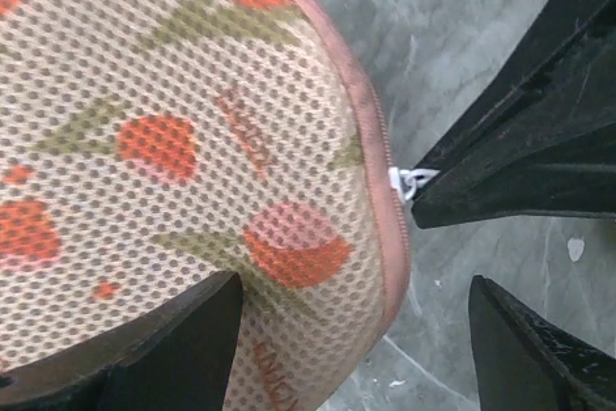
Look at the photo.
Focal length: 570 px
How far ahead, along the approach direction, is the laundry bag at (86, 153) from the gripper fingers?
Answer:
about 2.0 cm
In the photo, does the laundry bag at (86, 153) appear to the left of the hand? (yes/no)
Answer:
yes
